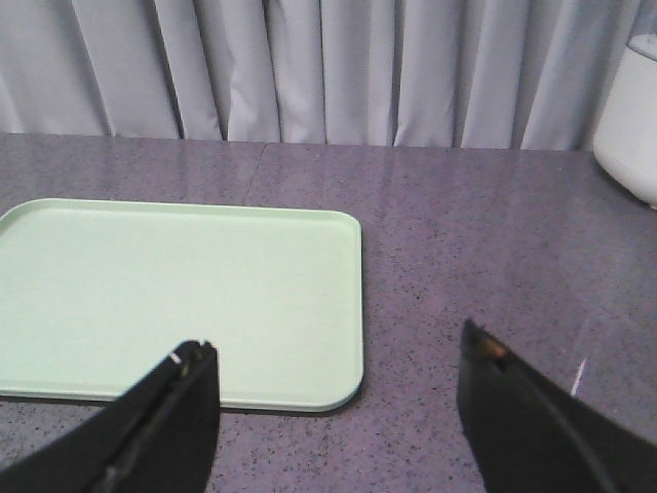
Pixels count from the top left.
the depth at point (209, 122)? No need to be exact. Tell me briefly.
The camera sees point (209, 122) at a depth of 744mm.
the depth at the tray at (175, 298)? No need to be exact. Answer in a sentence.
The camera sees the tray at (175, 298) at a depth of 437mm.
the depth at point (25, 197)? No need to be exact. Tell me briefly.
The camera sees point (25, 197) at a depth of 594mm.
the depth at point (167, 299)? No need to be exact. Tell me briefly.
The camera sees point (167, 299) at a depth of 436mm.
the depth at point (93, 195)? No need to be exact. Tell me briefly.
The camera sees point (93, 195) at a depth of 600mm.
